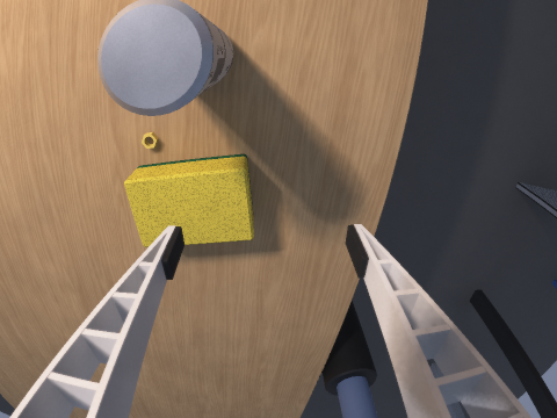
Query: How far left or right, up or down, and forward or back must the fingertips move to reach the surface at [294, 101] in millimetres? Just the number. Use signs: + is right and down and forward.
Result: 26, -22, 169
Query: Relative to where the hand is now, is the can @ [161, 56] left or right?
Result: left
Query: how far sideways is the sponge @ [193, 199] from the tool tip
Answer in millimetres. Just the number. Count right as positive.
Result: -59
